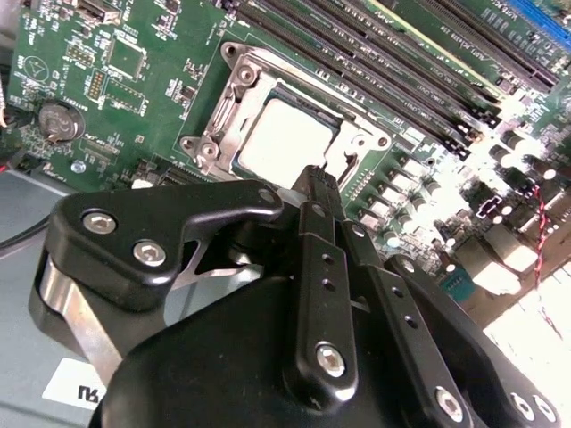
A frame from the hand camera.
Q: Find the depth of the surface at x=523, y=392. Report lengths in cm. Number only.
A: 8.3
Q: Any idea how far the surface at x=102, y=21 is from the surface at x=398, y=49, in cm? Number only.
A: 14.3
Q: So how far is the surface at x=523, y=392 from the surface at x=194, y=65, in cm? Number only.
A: 18.3
